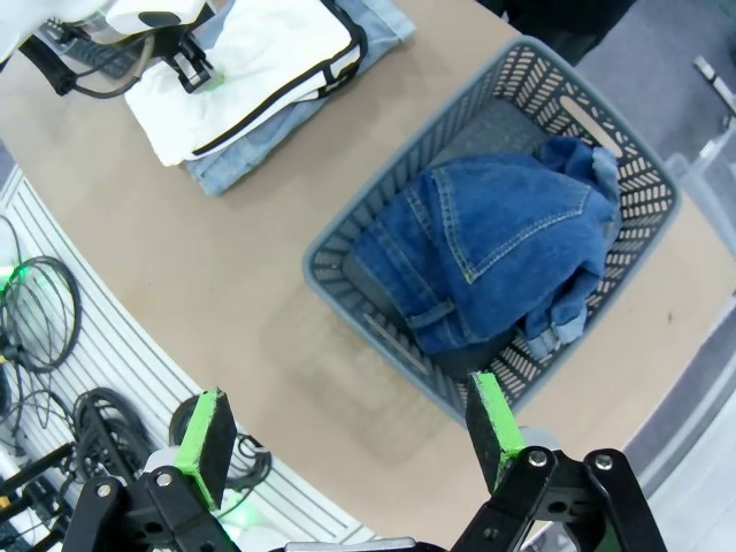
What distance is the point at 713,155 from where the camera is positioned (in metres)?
1.096

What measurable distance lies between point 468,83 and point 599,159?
14.2 cm

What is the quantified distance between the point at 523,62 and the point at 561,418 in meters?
0.399

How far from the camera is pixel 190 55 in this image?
0.316 meters

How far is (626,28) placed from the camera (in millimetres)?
1221

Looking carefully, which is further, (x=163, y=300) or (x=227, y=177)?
(x=163, y=300)

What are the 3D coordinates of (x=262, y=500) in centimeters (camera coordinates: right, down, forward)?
(-17.9, 36.4, 63.3)

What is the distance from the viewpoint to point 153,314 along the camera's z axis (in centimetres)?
48.4

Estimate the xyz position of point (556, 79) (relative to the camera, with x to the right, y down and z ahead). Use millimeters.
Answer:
(179, -197, 339)

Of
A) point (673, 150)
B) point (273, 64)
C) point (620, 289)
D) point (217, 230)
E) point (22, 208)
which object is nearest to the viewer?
point (620, 289)

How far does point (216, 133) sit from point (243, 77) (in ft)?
0.230

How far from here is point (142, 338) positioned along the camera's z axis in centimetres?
63.8

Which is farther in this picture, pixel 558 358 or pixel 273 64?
pixel 273 64

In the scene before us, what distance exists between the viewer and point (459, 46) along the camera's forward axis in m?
0.442

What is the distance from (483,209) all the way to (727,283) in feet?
1.333

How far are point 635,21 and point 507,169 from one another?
161.6cm

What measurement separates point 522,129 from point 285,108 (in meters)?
0.269

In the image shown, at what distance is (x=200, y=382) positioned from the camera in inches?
19.00

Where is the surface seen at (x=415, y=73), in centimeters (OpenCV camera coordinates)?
(5.6, -25.1, 44.8)

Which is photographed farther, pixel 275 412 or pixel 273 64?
pixel 275 412

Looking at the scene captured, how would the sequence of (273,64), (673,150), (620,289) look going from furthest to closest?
(673,150), (273,64), (620,289)

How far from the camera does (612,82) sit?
1.244 m

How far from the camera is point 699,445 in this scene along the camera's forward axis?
119.2 centimetres
